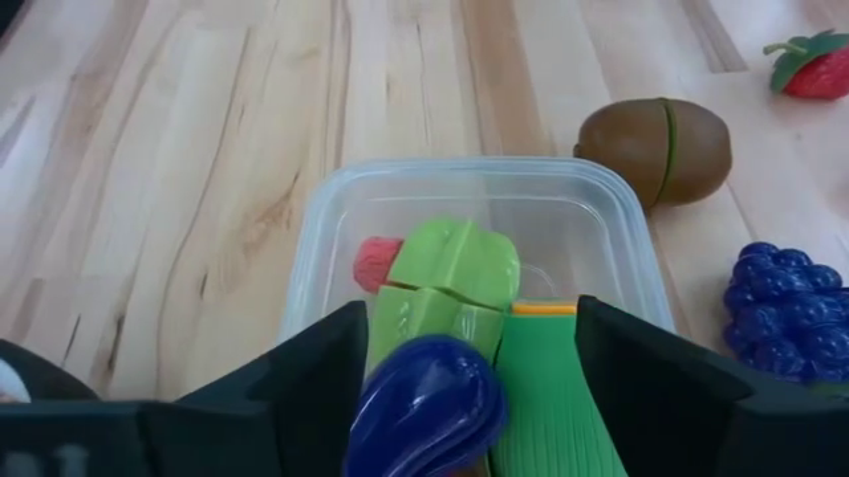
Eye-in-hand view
<question>How far is the light green vegetable near column 451, row 270 displaced sideways from the gripper fingers? In cm, please.</question>
<answer>left 0.2</answer>
<question>Is the tupperware near column 464, row 199 less than 3.3cm away from the gripper tips or not? Write 1 for yes and 0 for no.</question>
<answer>0</answer>
<question>What's the approach-axis offset to the light green vegetable near column 451, row 270 from the fingertips? In cm, please. Number only.</question>
<answer>4.5</answer>
